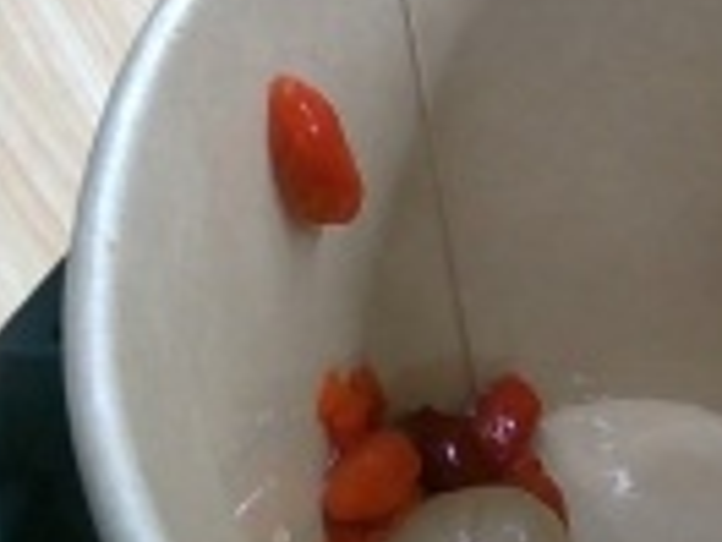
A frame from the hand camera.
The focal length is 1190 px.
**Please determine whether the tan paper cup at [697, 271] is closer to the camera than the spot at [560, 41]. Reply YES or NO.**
NO.

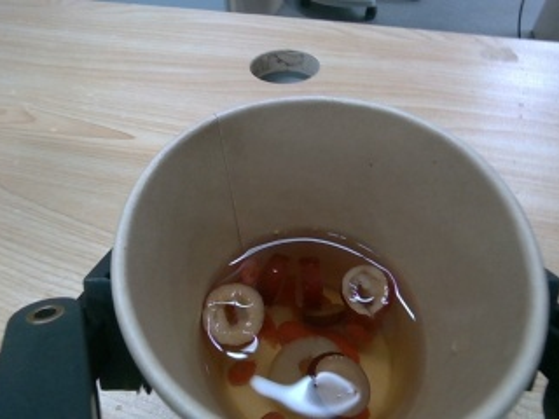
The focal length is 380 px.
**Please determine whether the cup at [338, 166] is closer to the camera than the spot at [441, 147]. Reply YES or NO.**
NO.

